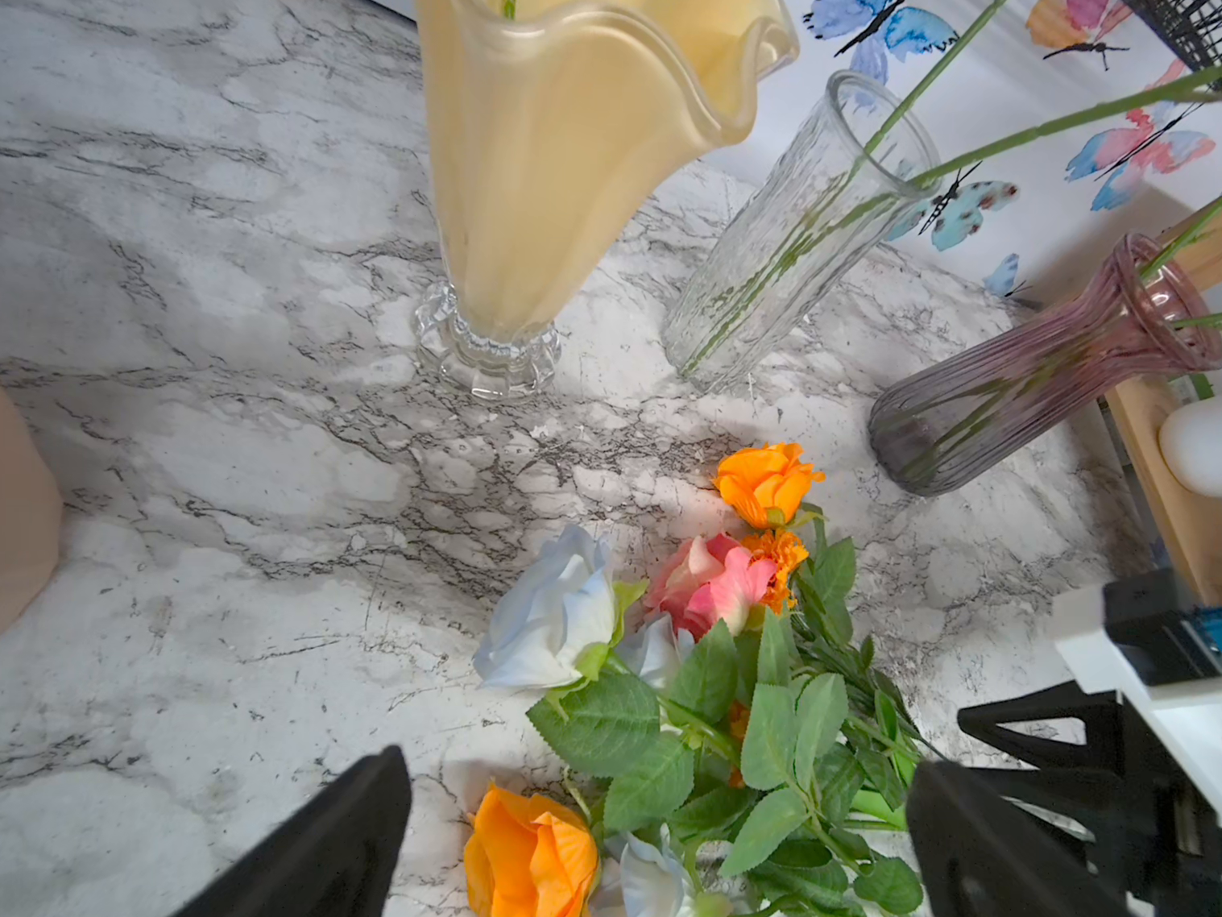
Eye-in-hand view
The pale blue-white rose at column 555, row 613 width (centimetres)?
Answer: 3.8
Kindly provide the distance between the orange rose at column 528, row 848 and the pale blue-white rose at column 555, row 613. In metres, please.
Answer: 0.103
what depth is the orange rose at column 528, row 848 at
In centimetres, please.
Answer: 23.3
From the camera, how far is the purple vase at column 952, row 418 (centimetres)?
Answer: 41.8
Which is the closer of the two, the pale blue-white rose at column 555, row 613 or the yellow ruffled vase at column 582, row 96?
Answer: yellow ruffled vase
